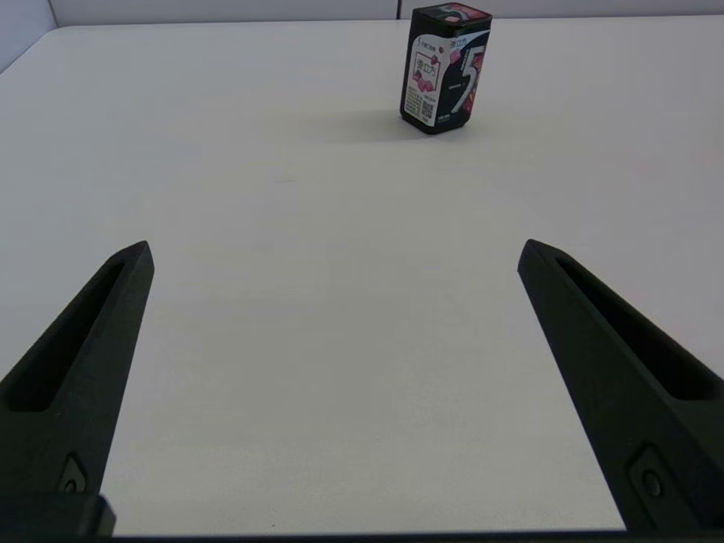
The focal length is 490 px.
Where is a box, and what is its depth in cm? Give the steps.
Pixel: (446, 69)
Edges: (406, 62), (479, 74)
Apparent size = sqrt((479 - 406)**2 + (74 - 62)**2) = 74 px
True size ~ 5.2 cm
Distance = focal length * true size / apparent size = 490 * 5.2 / 74 = 34.4 cm
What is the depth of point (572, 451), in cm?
18.0
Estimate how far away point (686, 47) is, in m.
0.49
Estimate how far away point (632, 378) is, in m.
0.08
